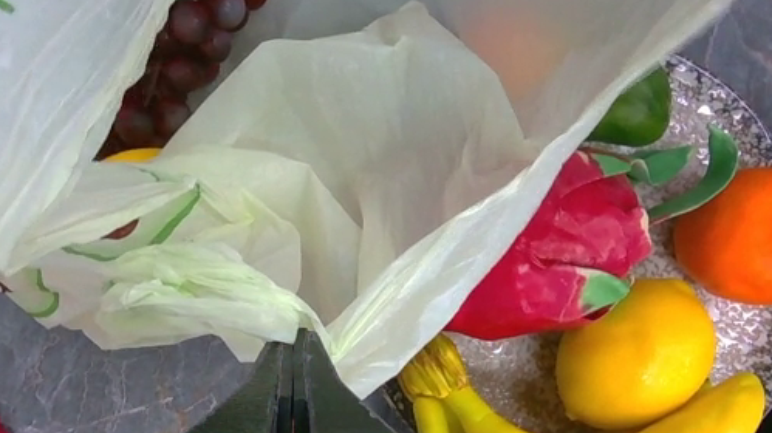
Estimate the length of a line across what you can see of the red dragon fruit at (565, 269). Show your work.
Real size ≈ 8.4 cm
Edge pixels: (518, 335), (629, 182)
Apparent size = √((629 - 518)² + (335 - 182)²) = 189 px
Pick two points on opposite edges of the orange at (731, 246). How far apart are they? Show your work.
Real size ≈ 6.1 cm
Edge pixels: (731, 183), (731, 299)
Apparent size = 299 - 183 = 116 px
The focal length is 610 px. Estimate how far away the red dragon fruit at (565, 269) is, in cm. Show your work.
Distance = focal length · real size / apparent size = 610 · 8.4 / 189 = 27.1 cm
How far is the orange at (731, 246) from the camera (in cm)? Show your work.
Distance = focal length · real size / apparent size = 610 · 6.1 / 116 = 32.1 cm
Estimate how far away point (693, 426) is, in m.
0.28
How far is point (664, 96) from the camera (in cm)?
31.7
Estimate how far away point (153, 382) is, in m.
0.34
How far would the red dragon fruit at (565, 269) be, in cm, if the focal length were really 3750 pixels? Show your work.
Distance = focal length · real size / apparent size = 3750 · 8.4 / 189 = 166.7 cm
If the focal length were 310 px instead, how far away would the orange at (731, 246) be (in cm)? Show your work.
Distance = focal length · real size / apparent size = 310 · 6.1 / 116 = 16.3 cm
